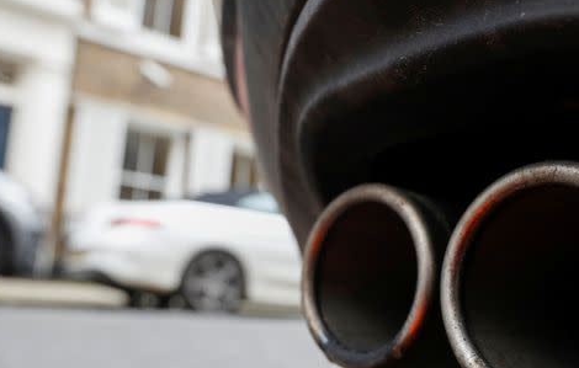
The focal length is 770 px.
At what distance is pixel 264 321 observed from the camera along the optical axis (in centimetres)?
480

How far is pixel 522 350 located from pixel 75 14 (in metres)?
8.93

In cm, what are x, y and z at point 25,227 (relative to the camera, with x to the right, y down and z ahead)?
(-152, 25, 466)

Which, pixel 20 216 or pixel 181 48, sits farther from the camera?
pixel 181 48

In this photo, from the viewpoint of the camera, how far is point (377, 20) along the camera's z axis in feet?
2.17

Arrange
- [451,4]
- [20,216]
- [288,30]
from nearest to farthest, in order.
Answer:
[451,4] < [288,30] < [20,216]

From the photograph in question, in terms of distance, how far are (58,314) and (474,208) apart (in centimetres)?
410

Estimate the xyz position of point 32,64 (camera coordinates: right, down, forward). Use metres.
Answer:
(-2.78, -1.29, 8.82)

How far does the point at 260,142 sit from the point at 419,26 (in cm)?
42

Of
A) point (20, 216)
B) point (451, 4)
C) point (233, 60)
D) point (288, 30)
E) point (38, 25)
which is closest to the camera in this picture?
point (451, 4)

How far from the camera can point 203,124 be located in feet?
31.9

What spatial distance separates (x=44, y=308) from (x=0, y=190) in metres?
0.81

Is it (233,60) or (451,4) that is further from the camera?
(233,60)

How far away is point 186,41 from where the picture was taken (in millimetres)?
9822

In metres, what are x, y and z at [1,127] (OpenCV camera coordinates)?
(-3.06, -0.60, 8.68)

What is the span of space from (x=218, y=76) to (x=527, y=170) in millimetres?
9520

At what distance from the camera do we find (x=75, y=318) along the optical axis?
13.7 feet

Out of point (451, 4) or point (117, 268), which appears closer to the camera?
point (451, 4)

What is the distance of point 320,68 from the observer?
2.46ft

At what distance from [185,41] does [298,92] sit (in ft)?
30.4

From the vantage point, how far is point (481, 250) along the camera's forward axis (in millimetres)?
615

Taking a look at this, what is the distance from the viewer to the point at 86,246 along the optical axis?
213 inches

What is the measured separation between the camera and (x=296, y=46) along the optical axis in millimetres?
760
